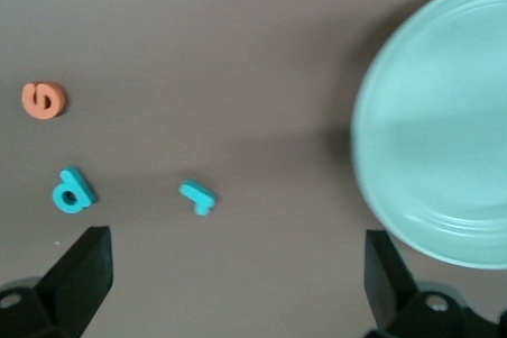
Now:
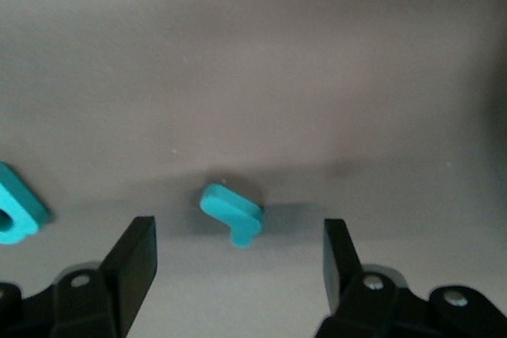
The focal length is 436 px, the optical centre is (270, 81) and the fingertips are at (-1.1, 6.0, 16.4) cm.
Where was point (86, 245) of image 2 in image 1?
[115, 216]
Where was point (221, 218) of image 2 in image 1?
[191, 197]
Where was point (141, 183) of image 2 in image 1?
[149, 177]
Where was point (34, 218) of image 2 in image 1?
[89, 197]
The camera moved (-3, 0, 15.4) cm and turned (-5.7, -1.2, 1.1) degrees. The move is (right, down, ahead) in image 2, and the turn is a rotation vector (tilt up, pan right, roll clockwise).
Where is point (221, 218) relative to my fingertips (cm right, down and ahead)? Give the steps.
Match in image 1: (191, 197)
Lens distortion: small
Without the rotation = (191, 197) rotated by (5.7, 1.2, -1.1) degrees = (204, 153)
Disparity in y = 153 − 218 = -65 px
Pixels from centre = 153 − 81 = 72 px
Depth = (focal length × move down − pixels from centre × move ahead) / disparity = (436 × 0 − 72 × 15.4) / (-65) = (0 − 1108.8) / (-65) = -1108.8 / (-65) = 17.1 cm
Right of the camera = (x − centre x) × depth / focal length = (221 − 270) × 17.1 / 436 = -1.9 cm
Down from the camera = (y − centre y) × depth / focal length = (218 − 81) × 17.1 / 436 = 5.4 cm
From the fingertips = (right, down, depth) − fingertips = (-1.9, 5.4, 17.1) − (-1.1, 6.0, 16.4) = (-0.8, -0.6, 0.7) cm
Would closing now pinch that exact spot? maybe
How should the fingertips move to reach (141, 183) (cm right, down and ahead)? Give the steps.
Match in image 1: (149, 177)
Lens distortion: small
Without the rotation = (149, 177) rotated by (5.7, 1.2, -1.1) degrees = (162, 134)
Disparity in y = 134 − 183 = -49 px
Pixels from centre = 134 − 81 = 53 px
Depth = (focal length × move down − pixels from centre × move ahead) / disparity = (436 × 0 − 53 × 15.4) / (-49) = (0 − 816.2) / (-49) = -816.2 / (-49) = 16.7 cm
Right of the camera = (x − centre x) × depth / focal length = (141 − 270) × 16.7 / 436 = -4.9 cm
Down from the camera = (y − centre y) × depth / focal length = (183 − 81) × 16.7 / 436 = 3.9 cm
From the fingertips = (right, down, depth) − fingertips = (-4.9, 3.9, 16.7) − (-1.1, 6.0, 16.4) = (-3.8, -2.1, 0.3) cm
Would closing now pinch that exact spot? no
